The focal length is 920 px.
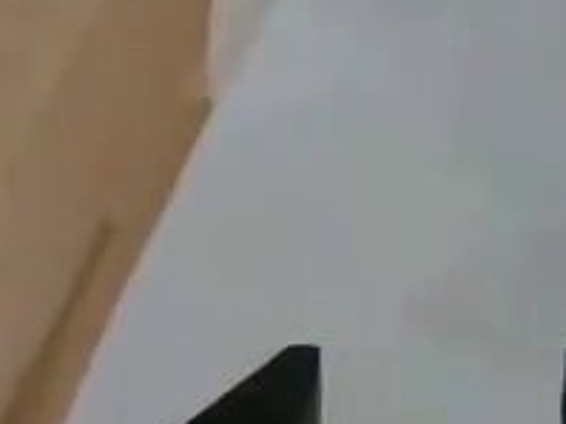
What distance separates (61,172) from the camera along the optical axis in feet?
0.974

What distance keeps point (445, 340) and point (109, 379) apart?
96mm

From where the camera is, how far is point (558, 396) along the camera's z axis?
0.243 meters

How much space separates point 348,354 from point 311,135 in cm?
7.1

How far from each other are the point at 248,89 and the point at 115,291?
0.076 meters

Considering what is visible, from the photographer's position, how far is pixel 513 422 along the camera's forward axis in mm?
243

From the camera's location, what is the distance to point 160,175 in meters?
0.291

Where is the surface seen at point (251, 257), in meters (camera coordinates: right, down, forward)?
(-0.009, 0.014, 0.274)

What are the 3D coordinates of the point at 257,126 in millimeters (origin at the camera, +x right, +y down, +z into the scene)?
(-7, -27, 291)

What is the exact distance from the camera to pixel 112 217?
28.8cm

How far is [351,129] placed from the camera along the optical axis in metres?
0.286

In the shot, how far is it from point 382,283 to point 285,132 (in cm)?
5.8

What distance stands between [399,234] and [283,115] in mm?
55

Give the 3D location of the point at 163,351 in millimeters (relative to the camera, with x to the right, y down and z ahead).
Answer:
(-34, 40, 267)

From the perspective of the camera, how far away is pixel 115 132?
0.300 meters

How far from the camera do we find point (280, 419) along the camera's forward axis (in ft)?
0.271

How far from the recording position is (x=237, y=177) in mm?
285

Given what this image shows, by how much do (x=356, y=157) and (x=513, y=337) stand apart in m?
0.072
